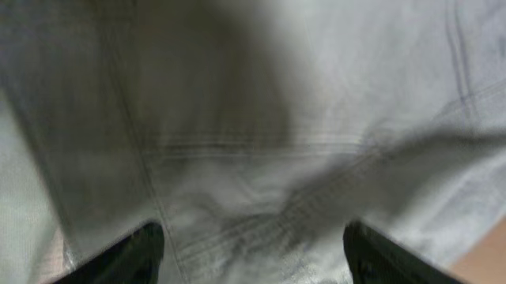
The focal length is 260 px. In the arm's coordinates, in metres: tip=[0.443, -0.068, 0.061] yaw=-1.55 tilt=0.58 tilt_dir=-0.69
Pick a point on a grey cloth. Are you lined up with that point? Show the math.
Grey cloth: pixel (250, 121)
Spot straight below the gripper: (209, 193)
Offset right in the image ≈ 0.026 m
Offset up in the image ≈ 0.044 m
Image right, in the arm's axes = (cos(yaw), sin(yaw)) = (cos(-1.55), sin(-1.55)) = (0.021, -1.000)
Image up, in the arm's axes = (-sin(yaw), cos(yaw)) = (1.000, 0.021)
Move = offset right * image right + offset up * image up = 0.026 * (0.021, -1.000) + 0.044 * (1.000, 0.021) = (0.045, -0.025) m
Goal = tip + move = (0.443, -0.068) + (0.045, -0.025) = (0.488, -0.093) m
Distance to move = sqrt(0.045^2 + (-0.025)^2) = 0.051 m
Lined up (within 0.02 m)? 0.051 >= 0.02, so no
